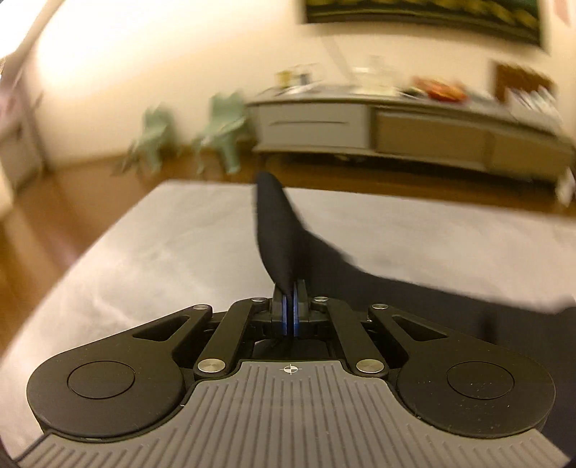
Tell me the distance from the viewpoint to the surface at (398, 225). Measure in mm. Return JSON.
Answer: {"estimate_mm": 328}
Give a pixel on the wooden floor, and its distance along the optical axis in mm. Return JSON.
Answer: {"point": [90, 194], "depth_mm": 1901}
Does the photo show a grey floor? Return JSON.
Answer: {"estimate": false}
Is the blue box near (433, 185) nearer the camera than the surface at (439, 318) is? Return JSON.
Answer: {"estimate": null}
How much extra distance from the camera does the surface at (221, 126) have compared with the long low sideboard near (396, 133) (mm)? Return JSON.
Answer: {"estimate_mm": 486}
